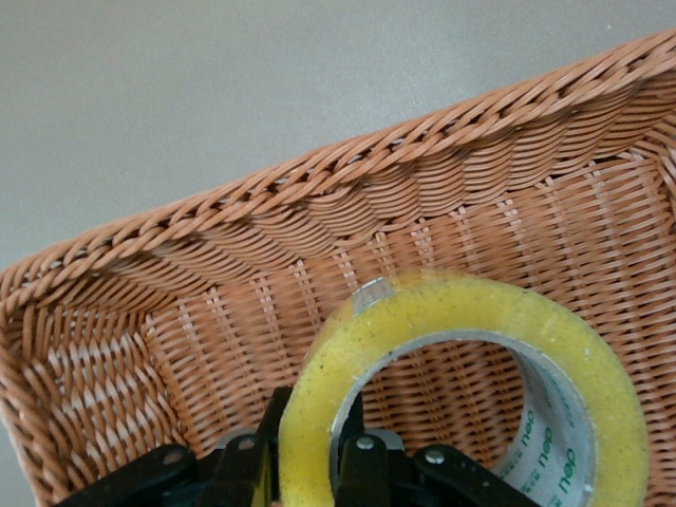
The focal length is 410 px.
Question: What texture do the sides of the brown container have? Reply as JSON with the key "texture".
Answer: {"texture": "woven"}

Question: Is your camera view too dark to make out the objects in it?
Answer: No, it's bright enough

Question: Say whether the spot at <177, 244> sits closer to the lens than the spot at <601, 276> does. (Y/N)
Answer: Y.

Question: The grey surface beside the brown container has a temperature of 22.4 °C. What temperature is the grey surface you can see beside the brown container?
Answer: The grey surface is at 22.4 °C.

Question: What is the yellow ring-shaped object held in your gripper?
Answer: A roll of tape

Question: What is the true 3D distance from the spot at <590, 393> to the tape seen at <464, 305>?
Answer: 4.6 centimetres.

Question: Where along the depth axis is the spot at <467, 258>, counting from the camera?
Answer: 20.2 centimetres.

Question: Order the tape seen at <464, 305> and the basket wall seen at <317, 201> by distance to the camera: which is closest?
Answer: The tape.

